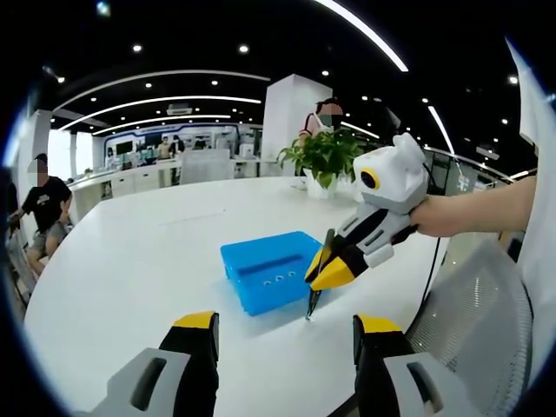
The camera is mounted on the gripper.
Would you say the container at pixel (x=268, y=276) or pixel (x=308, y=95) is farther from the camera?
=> Pixel (x=308, y=95)
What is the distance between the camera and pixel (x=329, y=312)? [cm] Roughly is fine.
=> 25 cm
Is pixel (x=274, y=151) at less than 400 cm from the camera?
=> Yes
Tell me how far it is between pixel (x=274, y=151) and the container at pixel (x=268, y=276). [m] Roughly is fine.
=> 3.17 m
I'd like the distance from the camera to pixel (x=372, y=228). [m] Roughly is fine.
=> 0.21 m
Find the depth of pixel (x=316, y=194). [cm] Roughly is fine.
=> 85 cm
